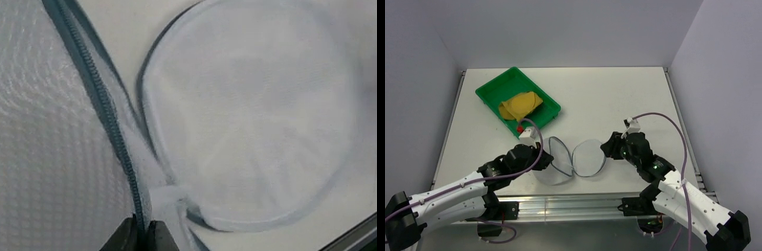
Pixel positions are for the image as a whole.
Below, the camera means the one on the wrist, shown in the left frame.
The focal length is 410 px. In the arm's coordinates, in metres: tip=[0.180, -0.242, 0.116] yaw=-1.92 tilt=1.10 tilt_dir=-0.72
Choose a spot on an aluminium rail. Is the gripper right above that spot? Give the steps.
Aluminium rail: pixel (372, 228)
Spot straight below the gripper: (60, 223)
Gap right in the image ≈ 0.340 m
Gap up in the image ≈ -0.005 m
Image right, in the arm's axes = (cos(yaw), sin(yaw)) = (cos(-1.92), sin(-1.92)) = (-0.342, -0.940)
Image up, in the arm's axes = (-sin(yaw), cos(yaw)) = (0.940, -0.342)
Move = gap right × image right + gap up × image up = 0.340 × (-0.342, -0.940) + (-0.005) × (0.940, -0.342) = (-0.121, -0.318) m
Goal = tip + move = (0.180, -0.242) + (-0.121, -0.318) = (0.059, -0.560) m
Length of the move = √((-0.121)² + (-0.318)²) = 0.340 m
Lined up (within 0.02 m)? 0.340 ≥ 0.02, so no
